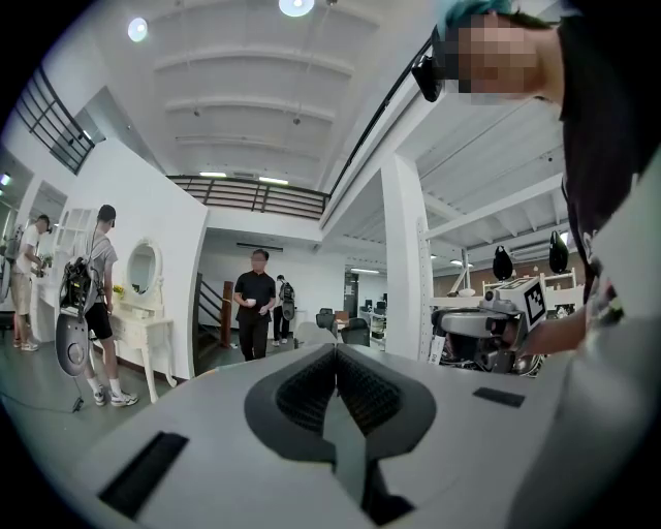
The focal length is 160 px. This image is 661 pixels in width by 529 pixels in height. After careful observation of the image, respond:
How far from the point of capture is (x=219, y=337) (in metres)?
2.47

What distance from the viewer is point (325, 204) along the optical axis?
3487 millimetres

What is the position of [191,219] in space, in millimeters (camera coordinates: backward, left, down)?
(-1345, 1560, -515)

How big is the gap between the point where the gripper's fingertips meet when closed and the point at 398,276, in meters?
0.98

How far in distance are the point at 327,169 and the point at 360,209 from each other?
8.610ft

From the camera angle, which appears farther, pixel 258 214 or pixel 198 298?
pixel 258 214

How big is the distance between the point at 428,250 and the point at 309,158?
4962 mm

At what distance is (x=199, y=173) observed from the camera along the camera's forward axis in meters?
4.04

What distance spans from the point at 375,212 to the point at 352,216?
42.2 centimetres

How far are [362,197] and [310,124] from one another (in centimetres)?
329.3

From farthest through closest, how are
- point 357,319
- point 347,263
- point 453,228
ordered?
point 347,263, point 357,319, point 453,228

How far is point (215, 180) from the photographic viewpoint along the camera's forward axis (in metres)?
2.72

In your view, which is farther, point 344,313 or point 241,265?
point 344,313

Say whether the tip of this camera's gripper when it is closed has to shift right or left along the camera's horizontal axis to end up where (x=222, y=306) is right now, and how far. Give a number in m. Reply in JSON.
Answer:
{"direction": "left", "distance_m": 2.037}

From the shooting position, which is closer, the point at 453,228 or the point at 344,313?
the point at 453,228

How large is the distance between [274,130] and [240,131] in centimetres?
105.9

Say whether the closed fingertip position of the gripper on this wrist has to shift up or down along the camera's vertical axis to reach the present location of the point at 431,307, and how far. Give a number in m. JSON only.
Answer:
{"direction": "down", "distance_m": 0.202}

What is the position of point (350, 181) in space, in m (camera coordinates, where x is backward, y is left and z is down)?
(-1.859, -0.233, -1.092)

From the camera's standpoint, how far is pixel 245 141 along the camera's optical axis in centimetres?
352.4

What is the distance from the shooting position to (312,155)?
4.26 m

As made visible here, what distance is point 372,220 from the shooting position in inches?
105.71

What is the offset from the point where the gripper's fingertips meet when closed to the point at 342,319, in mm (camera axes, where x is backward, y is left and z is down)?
(-3957, -258, 1400)

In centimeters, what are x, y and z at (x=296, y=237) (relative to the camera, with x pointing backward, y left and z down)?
(-310.5, 72.5, -58.8)

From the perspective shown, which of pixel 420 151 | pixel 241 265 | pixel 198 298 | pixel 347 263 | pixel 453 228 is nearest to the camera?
pixel 453 228

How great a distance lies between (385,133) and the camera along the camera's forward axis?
1.17 metres

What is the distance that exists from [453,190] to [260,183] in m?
3.61

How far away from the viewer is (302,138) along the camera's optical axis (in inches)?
144.32
